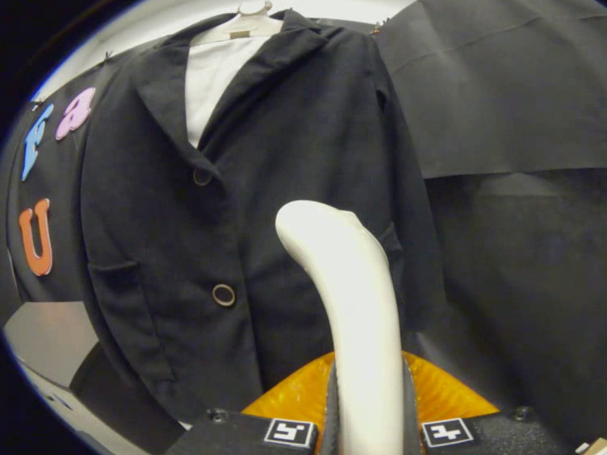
- Judge whether the white shirt at 211,85 lies more than 60 centimeters away from the camera.
- Nope.
- How far away from the viewer does the dark jacket at 239,198 sit (cm)? Reply in plain English.
- The depth of the dark jacket at 239,198 is 22.1 centimeters.
- i need the depth for the spot at 554,309
I need it in cm. Reply in plain English.
- Seen from the camera, the spot at 554,309 lies at a depth of 24.5 centimeters.
- What depth would a depth sensor at the camera report for the garment steamer at 360,335 (cm)? Reply in plain English.
- Relative to the camera, the garment steamer at 360,335 sits at a depth of 9.8 centimeters.
- From this vantage point, how far off is the spot at 487,332 (cm)? Reply in plain English.
- Looking through the camera, the spot at 487,332 is about 38.8 centimeters away.
- Give me the range from the camera to the spot at 571,142. I need it in cm. Reply in plain English.
- The image puts the spot at 571,142 at a depth of 19.6 centimeters.
